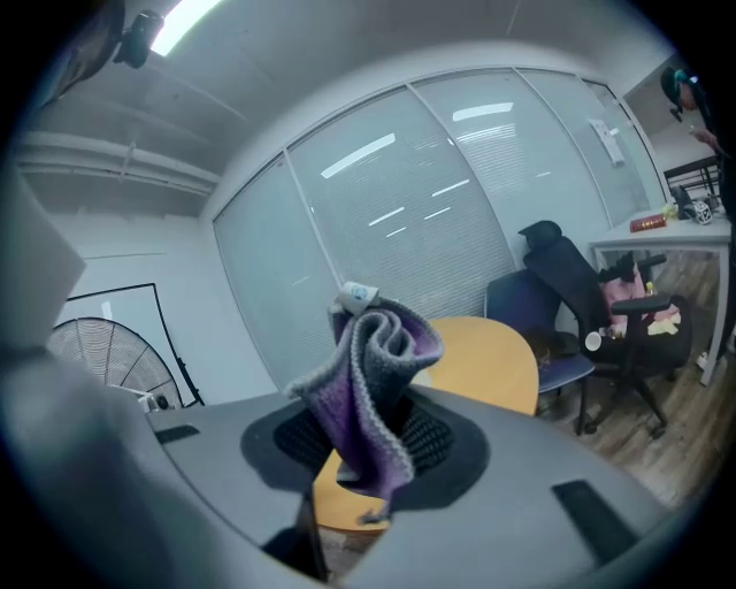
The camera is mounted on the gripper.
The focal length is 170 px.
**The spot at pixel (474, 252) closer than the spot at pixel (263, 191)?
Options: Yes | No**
Yes

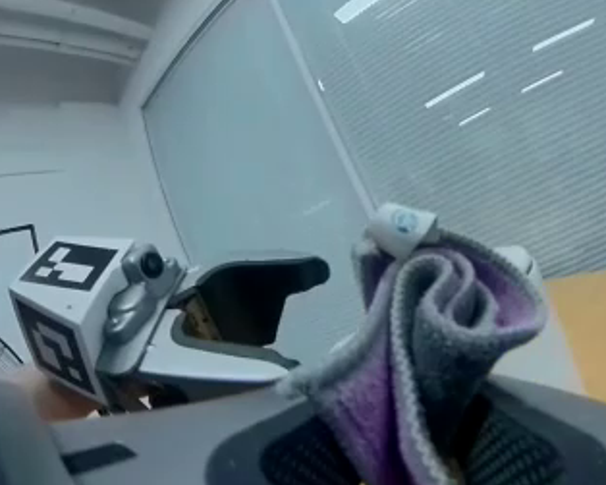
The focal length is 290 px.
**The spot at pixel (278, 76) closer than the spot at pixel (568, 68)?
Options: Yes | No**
No

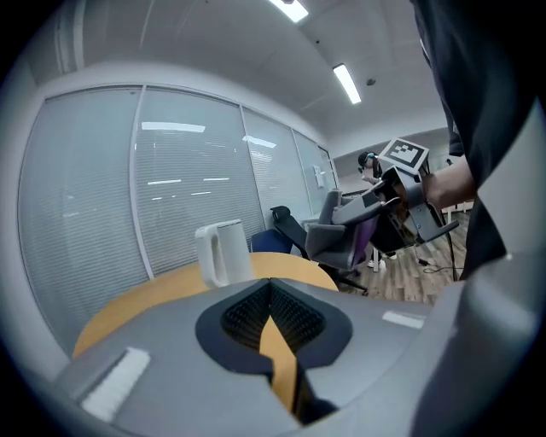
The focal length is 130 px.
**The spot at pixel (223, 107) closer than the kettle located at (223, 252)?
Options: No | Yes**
No

